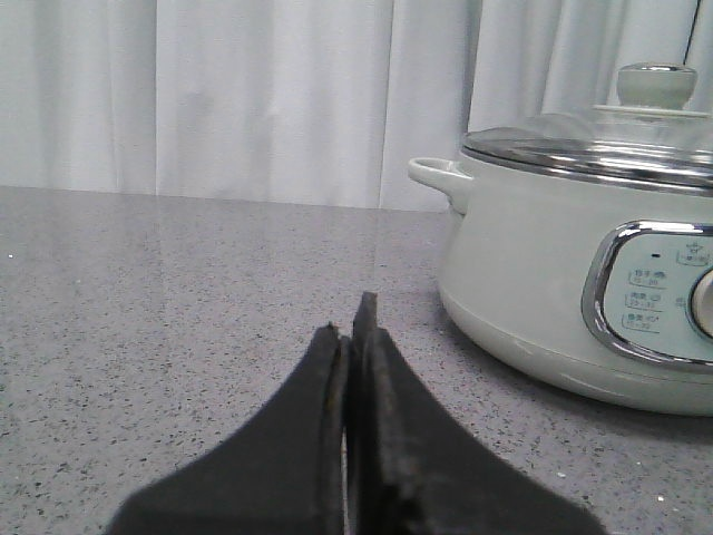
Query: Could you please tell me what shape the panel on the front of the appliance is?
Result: The panel is a wide rounded oval.
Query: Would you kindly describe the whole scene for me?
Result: A pale, rounded cooking appliance with a lid stands at the right on a grey speckled surface. Dark gripper fingers reach in from the bottom of the view, and a plain whitish backdrop with soft vertical folds hangs behind. The rest of the surface looks empty.
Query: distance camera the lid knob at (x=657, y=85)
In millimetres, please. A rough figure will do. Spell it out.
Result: three hundred forty-eight millimetres
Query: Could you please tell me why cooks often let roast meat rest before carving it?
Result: Resting helps the meat hold on to its juices when it is cut.
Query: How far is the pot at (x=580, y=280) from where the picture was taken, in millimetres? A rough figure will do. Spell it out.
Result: two hundred ninety-two millimetres
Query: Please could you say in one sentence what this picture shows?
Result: It shows a dark gripper pointing over a speckled grey surface, with a light-coloured lidded cooker on the right.
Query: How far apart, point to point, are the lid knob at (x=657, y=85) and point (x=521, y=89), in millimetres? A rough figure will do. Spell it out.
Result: four hundred twenty-six millimetres
